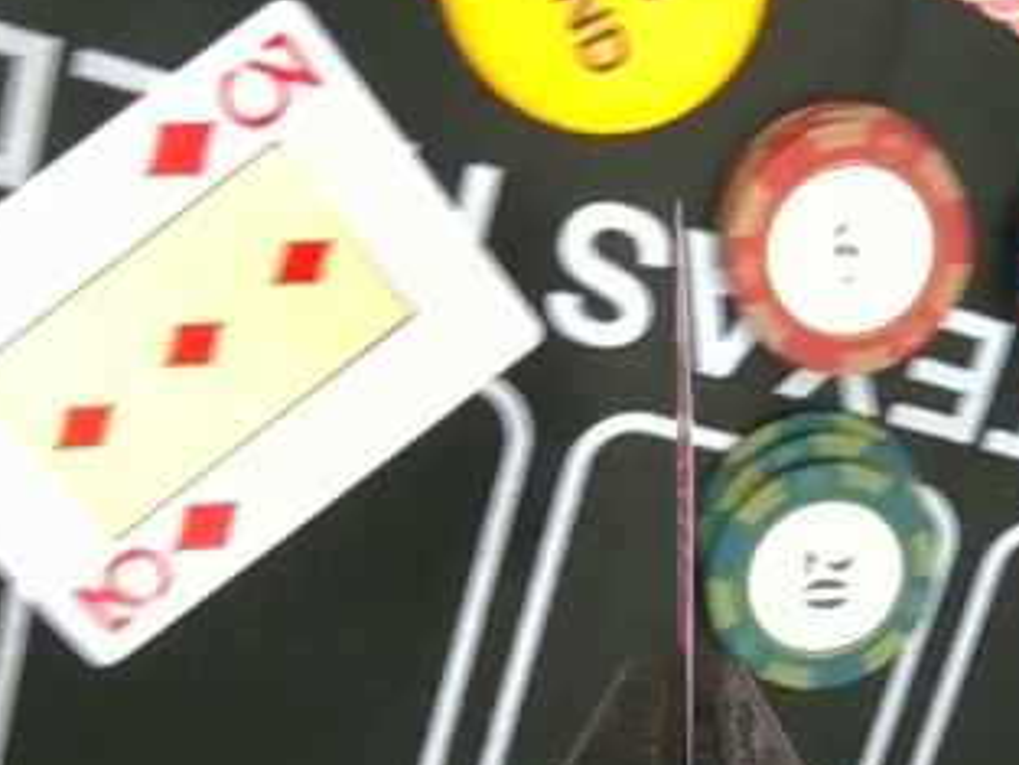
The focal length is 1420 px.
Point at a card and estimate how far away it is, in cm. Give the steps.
Location: (223, 310)
Endpoints: (43, 174), (303, 520)
Span in pixels = √((303 - 43)² + (520 - 174)²) = 433 px
True span ≈ 6.3 cm
Distance from the camera = focal length · true span / span in pixels = 1420 · 6.3 / 433 = 20.7 cm
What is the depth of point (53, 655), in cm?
22.0
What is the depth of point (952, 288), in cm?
22.9
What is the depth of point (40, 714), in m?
0.222
